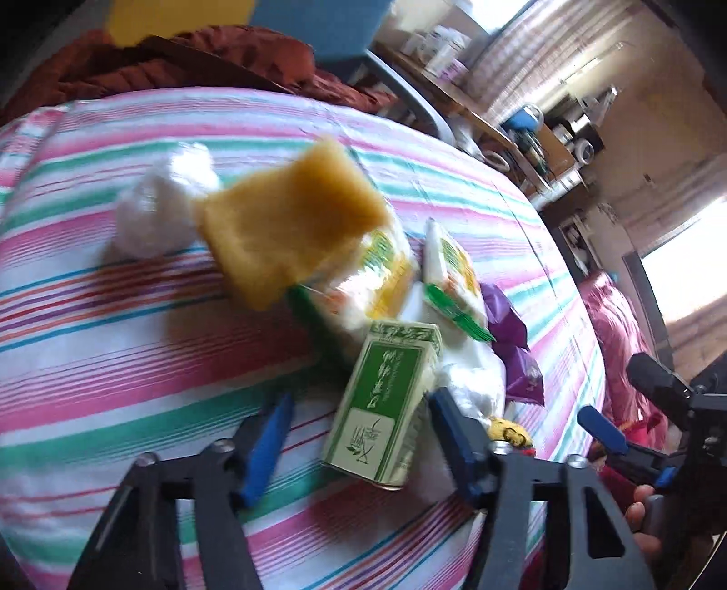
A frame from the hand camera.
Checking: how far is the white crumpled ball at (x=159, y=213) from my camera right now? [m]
I'd estimate 0.098m.
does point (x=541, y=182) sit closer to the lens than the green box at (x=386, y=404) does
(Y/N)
N
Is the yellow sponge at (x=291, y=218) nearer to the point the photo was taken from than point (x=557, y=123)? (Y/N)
Y
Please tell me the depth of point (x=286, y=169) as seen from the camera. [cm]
10.7cm or so.
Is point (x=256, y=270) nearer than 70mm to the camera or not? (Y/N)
N
